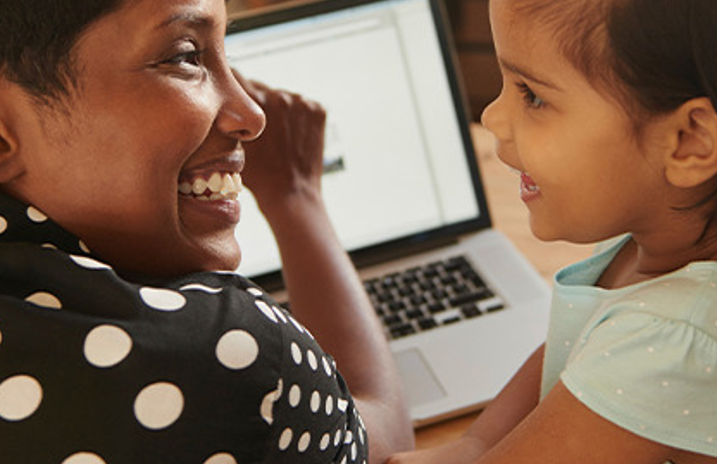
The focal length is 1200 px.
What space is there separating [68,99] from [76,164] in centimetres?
5

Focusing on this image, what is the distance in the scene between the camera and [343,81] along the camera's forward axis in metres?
1.28

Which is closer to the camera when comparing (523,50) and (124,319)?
(124,319)

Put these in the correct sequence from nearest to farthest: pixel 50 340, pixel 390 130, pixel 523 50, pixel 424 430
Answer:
pixel 50 340
pixel 523 50
pixel 424 430
pixel 390 130

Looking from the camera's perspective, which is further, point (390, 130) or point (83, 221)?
point (390, 130)

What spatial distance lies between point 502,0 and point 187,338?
1.12 feet

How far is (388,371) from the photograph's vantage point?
1039 mm

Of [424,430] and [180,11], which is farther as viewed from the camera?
[424,430]

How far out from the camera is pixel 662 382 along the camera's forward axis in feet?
2.64

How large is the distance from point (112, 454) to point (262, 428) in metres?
0.10

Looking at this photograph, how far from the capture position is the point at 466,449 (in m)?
0.99

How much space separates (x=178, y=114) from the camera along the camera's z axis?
0.83m

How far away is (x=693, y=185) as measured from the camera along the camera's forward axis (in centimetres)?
84

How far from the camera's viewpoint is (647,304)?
835mm

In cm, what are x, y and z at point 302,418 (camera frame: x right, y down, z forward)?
(-4, 12, 78)

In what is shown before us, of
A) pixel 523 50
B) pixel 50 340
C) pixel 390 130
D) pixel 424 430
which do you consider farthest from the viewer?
pixel 390 130

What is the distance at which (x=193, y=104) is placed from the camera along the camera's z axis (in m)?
0.84

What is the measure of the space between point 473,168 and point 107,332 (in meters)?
0.67

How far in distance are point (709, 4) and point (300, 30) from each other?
0.58 meters

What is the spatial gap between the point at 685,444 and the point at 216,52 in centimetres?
42

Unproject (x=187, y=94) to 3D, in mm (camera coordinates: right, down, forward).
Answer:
(-119, -96, 833)

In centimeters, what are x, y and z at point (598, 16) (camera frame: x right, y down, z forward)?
(16, -15, 80)

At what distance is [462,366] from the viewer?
1132 millimetres
